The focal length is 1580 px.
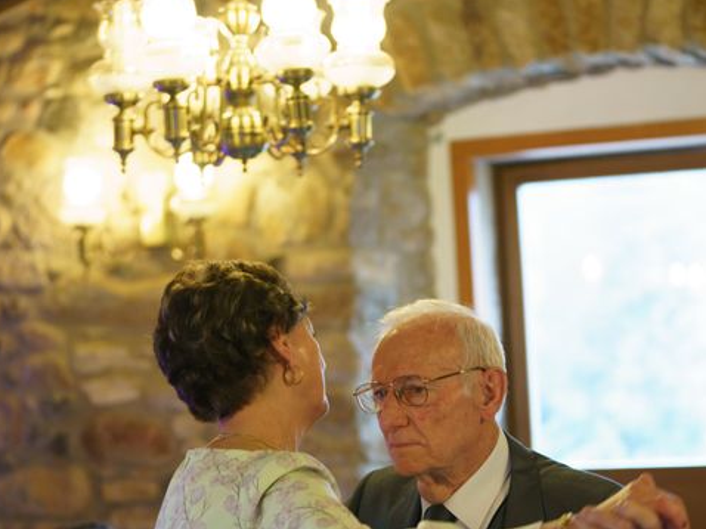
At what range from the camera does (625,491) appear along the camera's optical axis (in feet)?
6.78

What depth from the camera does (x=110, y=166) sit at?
5.48m

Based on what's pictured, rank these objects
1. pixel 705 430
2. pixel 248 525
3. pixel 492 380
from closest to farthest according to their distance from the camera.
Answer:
1. pixel 248 525
2. pixel 492 380
3. pixel 705 430

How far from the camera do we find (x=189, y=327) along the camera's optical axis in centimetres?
222

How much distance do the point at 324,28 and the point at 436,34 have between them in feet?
1.20

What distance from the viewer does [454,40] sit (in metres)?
5.08

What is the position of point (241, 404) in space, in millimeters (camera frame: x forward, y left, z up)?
(2255, 159, -199)

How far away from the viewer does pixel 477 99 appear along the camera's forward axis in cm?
534

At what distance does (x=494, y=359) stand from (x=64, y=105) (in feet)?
10.2

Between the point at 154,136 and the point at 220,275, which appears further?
the point at 154,136

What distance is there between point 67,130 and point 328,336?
1.21m

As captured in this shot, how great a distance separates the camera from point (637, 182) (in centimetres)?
591

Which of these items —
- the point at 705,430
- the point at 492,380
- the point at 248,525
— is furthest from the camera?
the point at 705,430

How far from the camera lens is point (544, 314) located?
6066 mm

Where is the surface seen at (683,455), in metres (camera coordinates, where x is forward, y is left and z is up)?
(5.89, -1.23, -0.71)

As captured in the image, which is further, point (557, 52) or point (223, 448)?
point (557, 52)

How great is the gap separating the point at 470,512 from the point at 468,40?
262 cm

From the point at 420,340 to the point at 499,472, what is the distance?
266mm

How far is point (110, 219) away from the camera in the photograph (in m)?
5.48

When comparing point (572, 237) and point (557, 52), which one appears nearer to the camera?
point (557, 52)

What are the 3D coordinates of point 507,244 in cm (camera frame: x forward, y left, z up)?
(604, -59, 8)

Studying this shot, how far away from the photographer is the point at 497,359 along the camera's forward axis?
9.20 feet

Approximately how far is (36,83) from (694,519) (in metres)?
2.83
